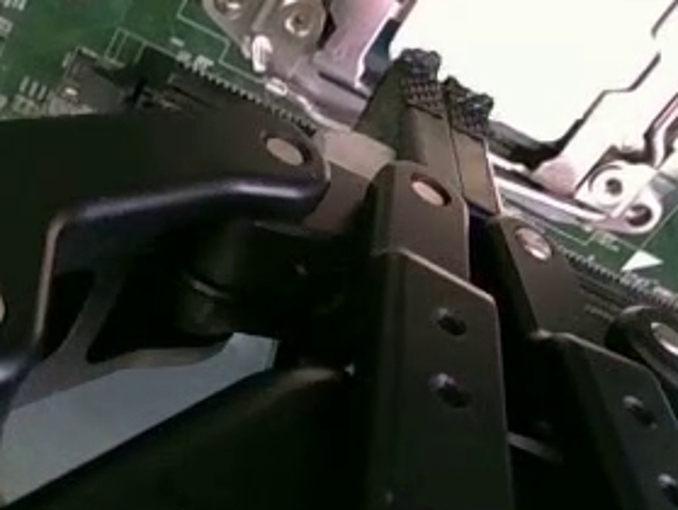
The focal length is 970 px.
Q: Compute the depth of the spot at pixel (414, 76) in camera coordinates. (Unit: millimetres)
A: It's about 155 mm away.
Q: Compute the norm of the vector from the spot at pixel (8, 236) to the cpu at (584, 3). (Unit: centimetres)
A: It's about 11.7 cm.
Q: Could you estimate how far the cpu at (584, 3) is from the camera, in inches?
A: 6.5 in.
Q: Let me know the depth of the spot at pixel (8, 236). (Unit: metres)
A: About 0.081 m from the camera.
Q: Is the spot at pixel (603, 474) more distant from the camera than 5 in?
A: Nope.
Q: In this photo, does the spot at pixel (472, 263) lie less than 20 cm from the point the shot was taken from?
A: Yep.
